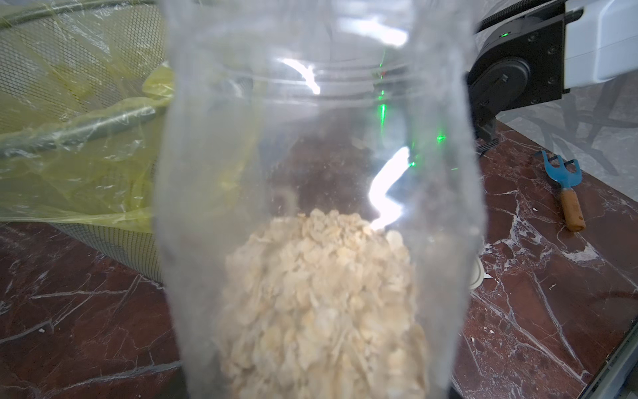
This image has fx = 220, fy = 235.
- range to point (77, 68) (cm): 26.7
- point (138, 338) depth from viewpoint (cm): 30.9
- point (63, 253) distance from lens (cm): 38.0
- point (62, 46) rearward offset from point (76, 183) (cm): 11.7
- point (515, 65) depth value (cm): 18.6
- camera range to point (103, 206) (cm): 15.4
